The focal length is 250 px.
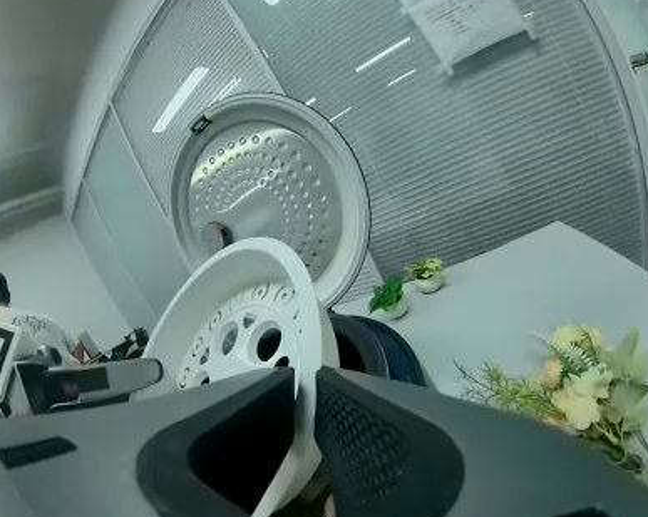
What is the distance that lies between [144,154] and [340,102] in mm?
1351

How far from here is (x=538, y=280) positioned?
453 millimetres

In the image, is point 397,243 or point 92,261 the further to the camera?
point 92,261

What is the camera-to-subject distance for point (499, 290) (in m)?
0.504

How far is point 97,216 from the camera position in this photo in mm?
1887

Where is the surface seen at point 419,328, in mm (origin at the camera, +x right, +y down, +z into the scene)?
(214, 158, 546)

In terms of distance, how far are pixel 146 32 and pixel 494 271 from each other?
2054mm

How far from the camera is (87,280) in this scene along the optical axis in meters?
2.351

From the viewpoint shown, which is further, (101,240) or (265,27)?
(101,240)

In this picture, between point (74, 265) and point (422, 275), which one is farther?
point (74, 265)

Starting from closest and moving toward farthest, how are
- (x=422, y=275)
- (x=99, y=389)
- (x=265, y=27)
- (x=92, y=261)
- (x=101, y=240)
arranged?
(x=99, y=389) < (x=422, y=275) < (x=265, y=27) < (x=101, y=240) < (x=92, y=261)

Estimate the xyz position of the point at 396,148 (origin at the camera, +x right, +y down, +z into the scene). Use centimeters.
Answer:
(27.7, -41.4, 89.3)

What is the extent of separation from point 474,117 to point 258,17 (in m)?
0.990

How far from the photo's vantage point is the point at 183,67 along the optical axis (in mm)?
1027

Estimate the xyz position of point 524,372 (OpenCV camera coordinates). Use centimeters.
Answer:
(29.4, 16.8, 30.4)

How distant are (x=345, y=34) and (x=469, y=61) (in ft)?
1.520

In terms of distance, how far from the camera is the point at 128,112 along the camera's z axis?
1278 mm

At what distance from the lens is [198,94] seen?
106.8 cm

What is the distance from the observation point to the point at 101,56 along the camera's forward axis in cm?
110.9

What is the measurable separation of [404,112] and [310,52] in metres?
0.453

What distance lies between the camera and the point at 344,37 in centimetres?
76.6

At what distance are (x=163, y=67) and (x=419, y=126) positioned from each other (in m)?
1.432

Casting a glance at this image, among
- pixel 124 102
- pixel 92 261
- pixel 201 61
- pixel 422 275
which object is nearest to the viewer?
pixel 422 275
